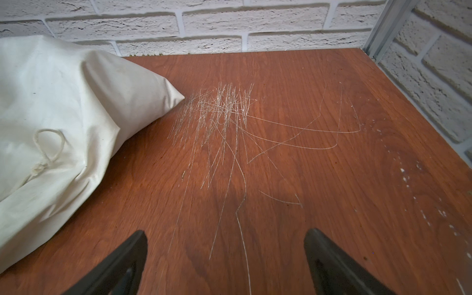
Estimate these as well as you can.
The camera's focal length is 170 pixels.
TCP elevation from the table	6.9 centimeters
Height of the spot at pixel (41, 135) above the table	5.9 centimeters
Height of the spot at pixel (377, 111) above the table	0.0 centimeters
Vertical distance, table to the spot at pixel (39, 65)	10.1 centimeters
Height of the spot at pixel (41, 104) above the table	7.6 centimeters
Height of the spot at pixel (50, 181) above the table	4.1 centimeters
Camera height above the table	17.5 centimeters
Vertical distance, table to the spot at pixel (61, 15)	7.2 centimeters
